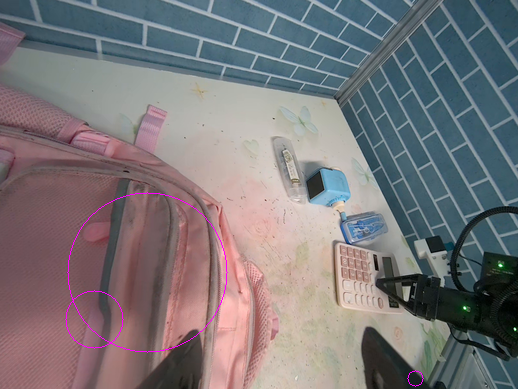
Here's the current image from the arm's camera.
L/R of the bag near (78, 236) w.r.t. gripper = Left
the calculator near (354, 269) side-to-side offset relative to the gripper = Right: 0.15 metres
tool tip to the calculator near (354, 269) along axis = 0.28 metres
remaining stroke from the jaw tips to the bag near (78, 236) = 0.12 metres
